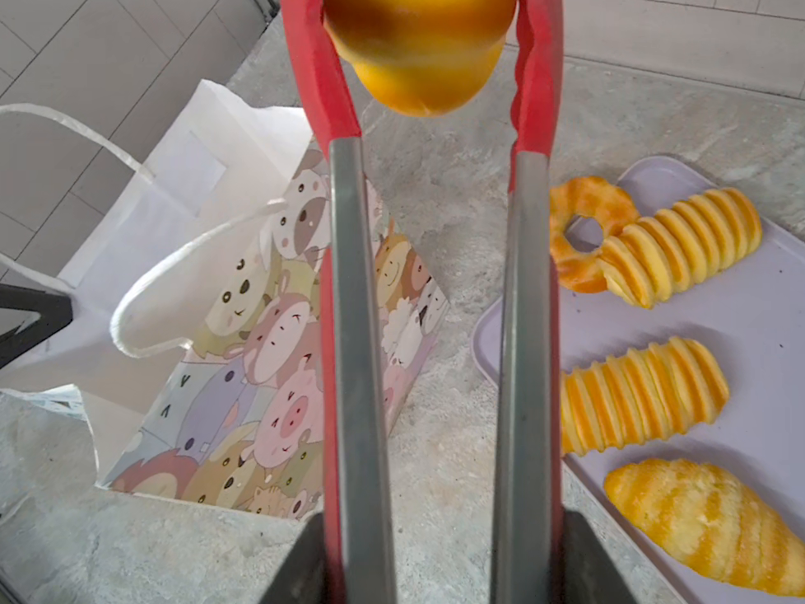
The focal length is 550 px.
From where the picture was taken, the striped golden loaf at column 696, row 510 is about 0.38 metres away.
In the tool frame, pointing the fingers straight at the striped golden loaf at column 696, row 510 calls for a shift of 0.17 metres to the right and 0.24 metres down.
